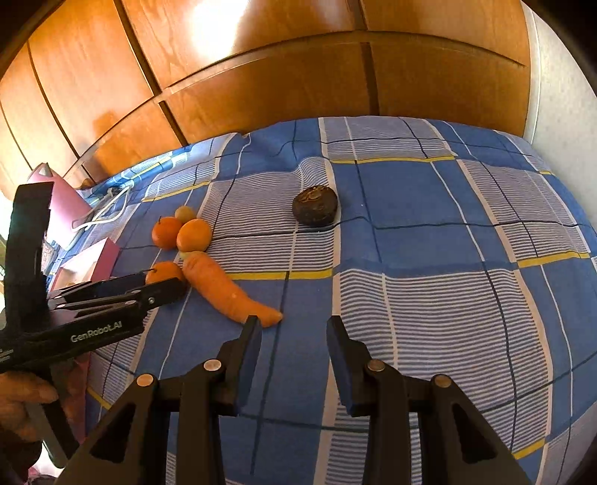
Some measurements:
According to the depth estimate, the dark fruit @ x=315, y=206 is 20 cm from the camera.
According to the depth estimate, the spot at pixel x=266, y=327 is 16 cm from the camera.
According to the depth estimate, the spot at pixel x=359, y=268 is 16 cm from the camera.
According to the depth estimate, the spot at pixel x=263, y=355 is 15 cm from the camera.
